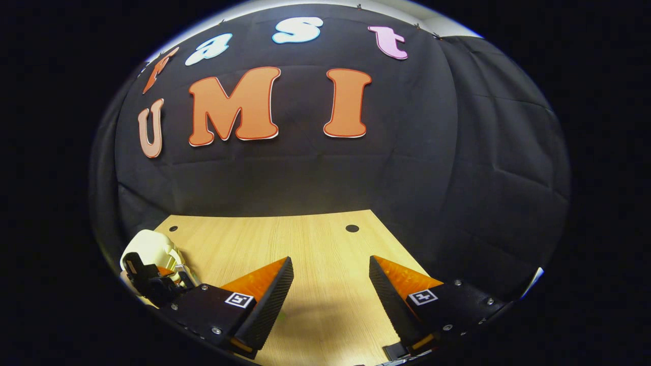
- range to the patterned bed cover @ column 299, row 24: No patterned bed cover in view
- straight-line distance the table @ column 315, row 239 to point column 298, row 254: 3.9 inches
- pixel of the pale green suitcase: No pale green suitcase in this image
